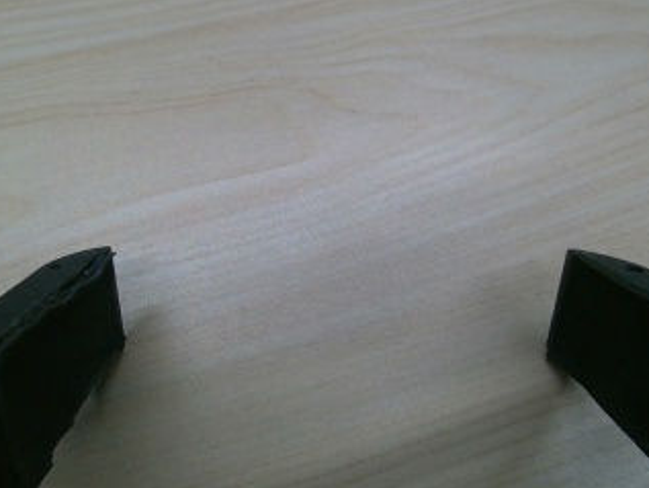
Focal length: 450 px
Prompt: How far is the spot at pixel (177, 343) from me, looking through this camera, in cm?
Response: 9.7 cm

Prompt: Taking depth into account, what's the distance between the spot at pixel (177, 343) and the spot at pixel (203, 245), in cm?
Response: 2.4 cm

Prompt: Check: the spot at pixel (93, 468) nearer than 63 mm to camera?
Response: no

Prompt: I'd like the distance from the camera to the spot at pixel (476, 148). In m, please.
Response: 0.125 m

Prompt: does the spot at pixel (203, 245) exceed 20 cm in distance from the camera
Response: no

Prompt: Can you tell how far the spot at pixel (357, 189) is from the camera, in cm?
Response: 11.7 cm

